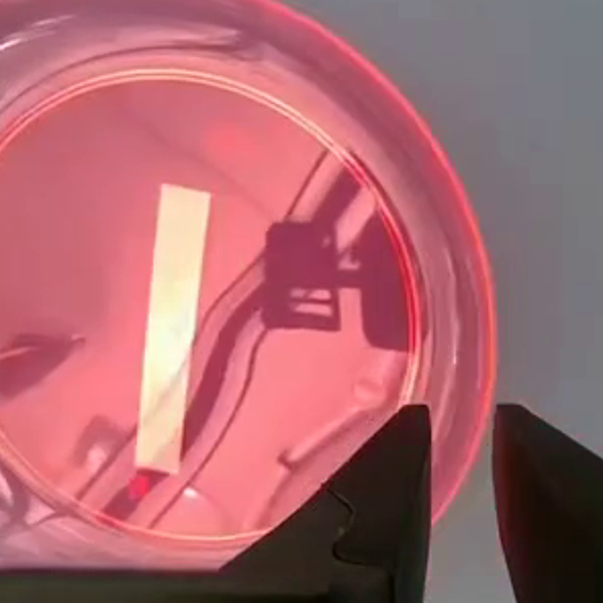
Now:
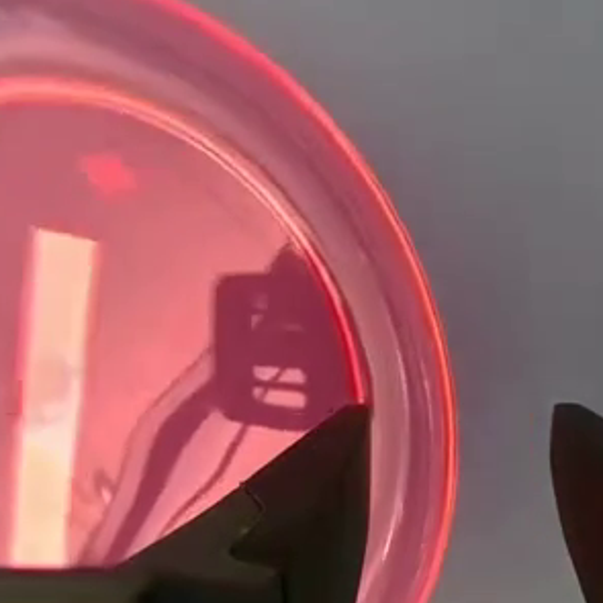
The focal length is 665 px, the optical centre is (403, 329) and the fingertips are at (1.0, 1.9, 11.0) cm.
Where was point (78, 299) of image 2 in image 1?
[196, 243]
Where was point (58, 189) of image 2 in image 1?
[181, 151]
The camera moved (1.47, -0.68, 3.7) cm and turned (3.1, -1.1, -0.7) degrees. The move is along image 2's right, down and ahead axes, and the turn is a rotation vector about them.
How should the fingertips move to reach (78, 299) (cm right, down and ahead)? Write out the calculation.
In image 1: (196, 243)
Lens distortion: small
Corrected for the turn = (196, 243) rotated by (-3.1, 1.1, 0.7) degrees = (212, 277)
Shift in x = 212 − 78 = 134 px
Pixels from centre = 212 − 403 = -191 px
Depth = (focal length × move right − pixels from centre × move ahead) / shift = (665 × 1.47 − (-191) × 3.7) / 134 = (977.55 − (-706.7)) / 134 = 1684.25 / 134 = 12.6 cm
Right of the camera = (x − centre x) × depth / focal length = (78 − 403) × 12.6 / 665 = -6.2 cm
Down from the camera = (y − centre y) × depth / focal length = (299 − 329) × 12.6 / 665 = -0.6 cm
Offset = (right, down, depth) − fingertips = (-6.2, -0.6, 12.6) − (1.0, 1.9, 11.0) = (-7.2, -2.5, 1.6) cm
Between the fingers? no
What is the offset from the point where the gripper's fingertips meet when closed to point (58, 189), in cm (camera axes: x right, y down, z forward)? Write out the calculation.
In image 1: (181, 151)
Lens distortion: small
Corrected for the turn = (181, 151) rotated by (-3.1, 1.1, 0.7) degrees = (200, 187)
Shift in x = 200 − 58 = 142 px
Pixels from centre = 200 − 403 = -203 px
Depth = (focal length × move right − pixels from centre × move ahead) / shift = (665 × 1.47 − (-203) × 3.7) / 142 = (977.55 − (-751.1)) / 142 = 1728.65 / 142 = 12.2 cm
Right of the camera = (x − centre x) × depth / focal length = (58 − 403) × 12.2 / 665 = -6.3 cm
Down from the camera = (y − centre y) × depth / focal length = (189 − 329) × 12.2 / 665 = -2.6 cm
Offset = (right, down, depth) − fingertips = (-6.3, -2.6, 12.2) − (1.0, 1.9, 11.0) = (-7.3, -4.5, 1.2) cm
Between the fingers? no
